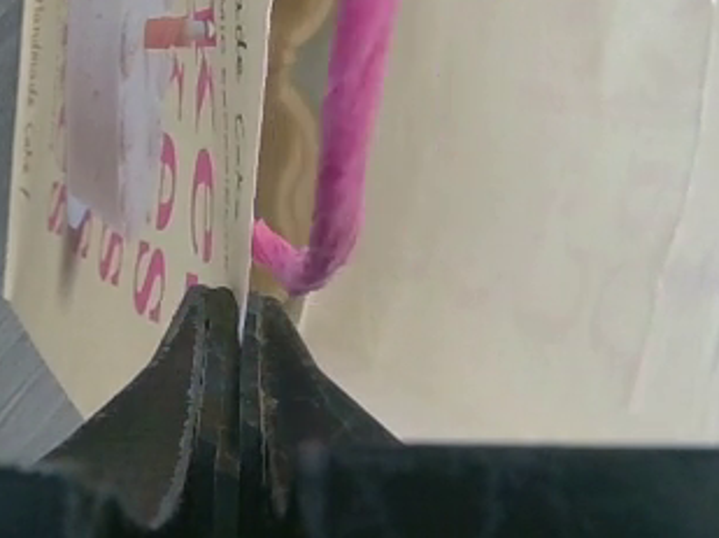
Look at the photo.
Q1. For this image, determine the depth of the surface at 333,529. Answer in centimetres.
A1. about 3.5 cm

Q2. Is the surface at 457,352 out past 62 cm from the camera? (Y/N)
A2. N

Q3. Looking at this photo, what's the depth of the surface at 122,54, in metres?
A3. about 0.204 m

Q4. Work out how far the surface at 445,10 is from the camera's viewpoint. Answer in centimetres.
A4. about 30.3 cm

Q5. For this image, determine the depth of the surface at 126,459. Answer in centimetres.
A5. about 7.9 cm

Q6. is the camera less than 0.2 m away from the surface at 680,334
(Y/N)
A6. N

